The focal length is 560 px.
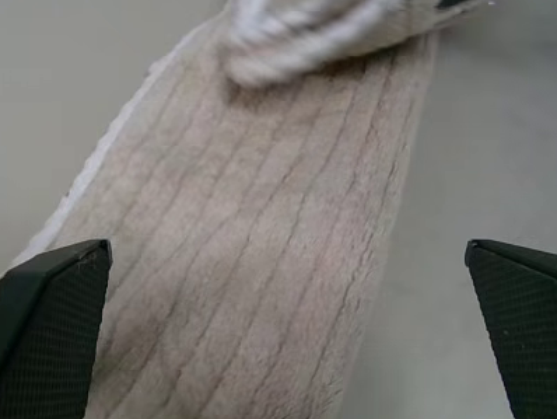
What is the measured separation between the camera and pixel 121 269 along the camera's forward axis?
6.92 inches

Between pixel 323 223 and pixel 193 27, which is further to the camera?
pixel 193 27

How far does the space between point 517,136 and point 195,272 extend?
5.79 inches

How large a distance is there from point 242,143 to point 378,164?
53mm

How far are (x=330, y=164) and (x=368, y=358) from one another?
76mm

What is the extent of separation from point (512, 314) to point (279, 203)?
11.3 centimetres

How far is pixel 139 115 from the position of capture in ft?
0.743

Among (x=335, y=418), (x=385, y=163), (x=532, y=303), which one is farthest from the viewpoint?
(x=385, y=163)

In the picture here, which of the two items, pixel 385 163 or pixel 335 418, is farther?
pixel 385 163

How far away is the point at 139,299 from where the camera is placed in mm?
168

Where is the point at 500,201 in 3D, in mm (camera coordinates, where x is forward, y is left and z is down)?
(213, -82, -3)

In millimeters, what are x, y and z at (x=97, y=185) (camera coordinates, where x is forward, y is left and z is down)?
(202, 68, -9)

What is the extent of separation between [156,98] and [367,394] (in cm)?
14.6

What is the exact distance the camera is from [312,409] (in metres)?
0.155

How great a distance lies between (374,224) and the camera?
197 mm

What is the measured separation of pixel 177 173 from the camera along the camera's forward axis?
204 mm

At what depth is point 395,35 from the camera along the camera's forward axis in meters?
0.230

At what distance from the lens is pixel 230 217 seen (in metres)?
0.191

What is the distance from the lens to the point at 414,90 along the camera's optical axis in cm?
24.3

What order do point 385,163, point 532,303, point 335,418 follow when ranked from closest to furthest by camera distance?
1. point 532,303
2. point 335,418
3. point 385,163

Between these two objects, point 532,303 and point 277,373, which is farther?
point 277,373

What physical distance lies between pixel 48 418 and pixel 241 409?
8.6cm

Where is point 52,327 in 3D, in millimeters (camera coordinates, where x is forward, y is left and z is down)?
(72, 31, 16)
